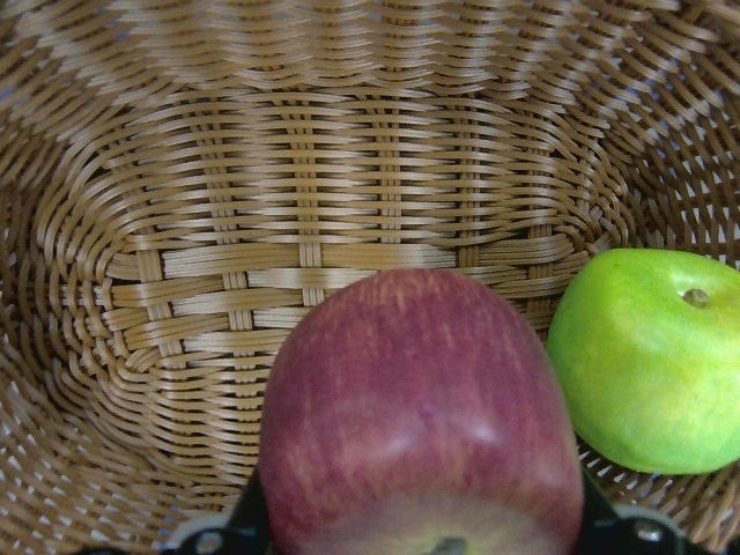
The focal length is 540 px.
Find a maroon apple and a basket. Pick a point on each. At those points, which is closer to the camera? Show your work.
Maroon apple: at (417, 433), depth ≈ 9.3 cm
Basket: at (216, 162), depth ≈ 21.3 cm
Depths: 9.3 < 21.3
Closer: maroon apple
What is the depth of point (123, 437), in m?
0.23
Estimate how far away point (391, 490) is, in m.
0.09
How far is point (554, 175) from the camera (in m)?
0.24
